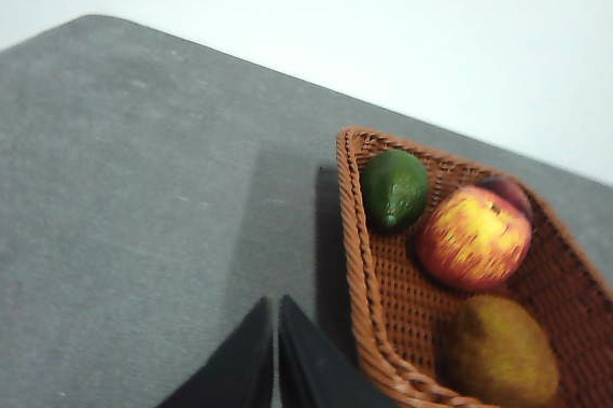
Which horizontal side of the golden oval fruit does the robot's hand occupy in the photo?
Left
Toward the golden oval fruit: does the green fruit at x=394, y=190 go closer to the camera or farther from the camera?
Closer
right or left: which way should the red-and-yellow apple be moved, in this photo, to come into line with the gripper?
Left
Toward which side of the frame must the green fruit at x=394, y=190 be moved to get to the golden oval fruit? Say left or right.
Right
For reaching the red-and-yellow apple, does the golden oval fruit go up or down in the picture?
Up
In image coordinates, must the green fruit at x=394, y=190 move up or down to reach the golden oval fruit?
Down
